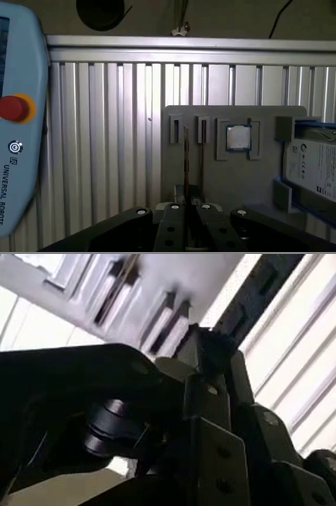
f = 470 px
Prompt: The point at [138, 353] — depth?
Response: 0.118 m

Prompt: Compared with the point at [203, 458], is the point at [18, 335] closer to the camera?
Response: No

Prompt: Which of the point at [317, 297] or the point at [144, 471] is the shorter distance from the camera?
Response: The point at [144, 471]

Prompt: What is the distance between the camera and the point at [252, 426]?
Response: 0.117 m

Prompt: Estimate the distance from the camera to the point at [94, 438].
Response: 0.105 m

